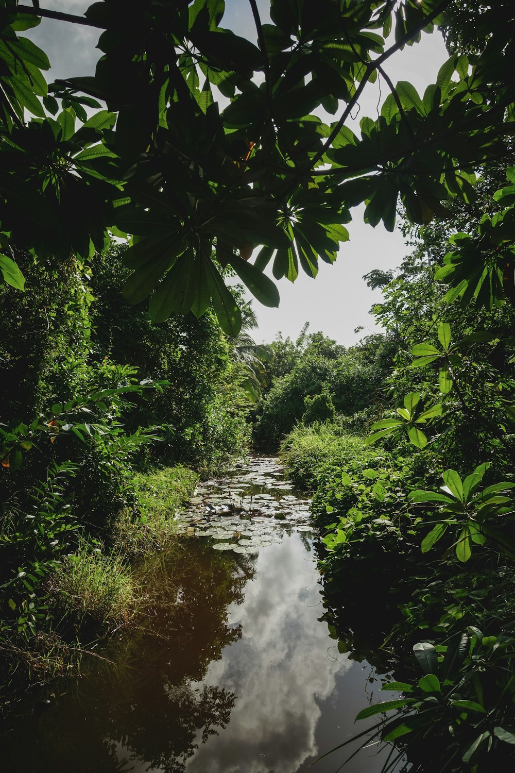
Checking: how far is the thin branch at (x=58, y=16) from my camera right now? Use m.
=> 1.51 m
